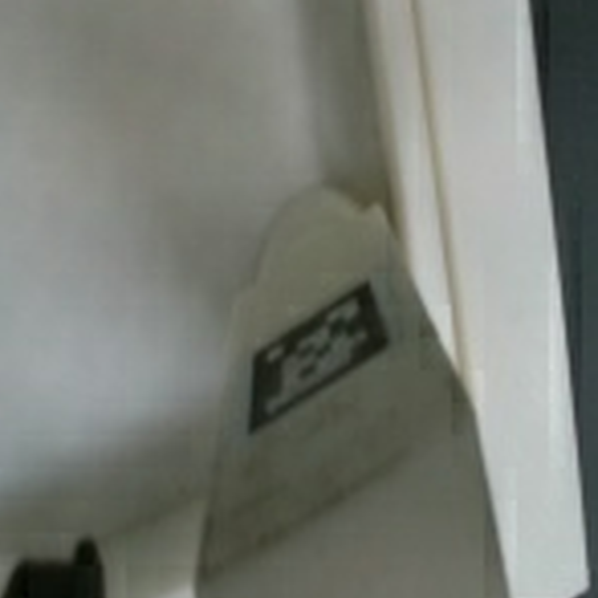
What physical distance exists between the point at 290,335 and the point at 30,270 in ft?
0.251

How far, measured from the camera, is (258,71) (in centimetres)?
14.8

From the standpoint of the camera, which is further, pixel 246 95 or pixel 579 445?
pixel 579 445

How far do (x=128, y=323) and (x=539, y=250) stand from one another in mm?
93

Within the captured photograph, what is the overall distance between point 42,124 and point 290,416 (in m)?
0.089

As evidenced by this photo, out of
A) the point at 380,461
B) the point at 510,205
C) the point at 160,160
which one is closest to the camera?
the point at 380,461

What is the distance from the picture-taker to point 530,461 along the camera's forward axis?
0.451ft

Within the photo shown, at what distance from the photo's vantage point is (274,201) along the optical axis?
0.498 ft

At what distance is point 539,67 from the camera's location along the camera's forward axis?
15.4cm

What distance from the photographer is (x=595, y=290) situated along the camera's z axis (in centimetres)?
16.3

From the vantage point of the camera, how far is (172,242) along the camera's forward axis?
152 millimetres

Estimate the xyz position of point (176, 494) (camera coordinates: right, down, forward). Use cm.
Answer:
(-3.0, 2.7, 16.1)

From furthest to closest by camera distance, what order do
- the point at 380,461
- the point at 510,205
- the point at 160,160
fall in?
1. the point at 160,160
2. the point at 510,205
3. the point at 380,461

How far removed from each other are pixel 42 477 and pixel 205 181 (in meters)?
0.057

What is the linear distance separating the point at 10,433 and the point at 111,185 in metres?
0.042

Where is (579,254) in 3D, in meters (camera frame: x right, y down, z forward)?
(0.072, -0.006, 0.161)

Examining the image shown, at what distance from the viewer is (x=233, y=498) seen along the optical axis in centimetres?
7.8

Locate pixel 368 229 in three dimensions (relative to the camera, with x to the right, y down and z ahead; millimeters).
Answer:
(14, -8, 128)

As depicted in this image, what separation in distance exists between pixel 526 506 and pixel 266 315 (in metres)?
0.064

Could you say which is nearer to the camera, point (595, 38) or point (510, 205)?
point (510, 205)

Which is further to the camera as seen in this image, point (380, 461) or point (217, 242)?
point (217, 242)

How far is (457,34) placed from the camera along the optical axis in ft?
0.405

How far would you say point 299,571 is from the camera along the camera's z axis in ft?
0.225
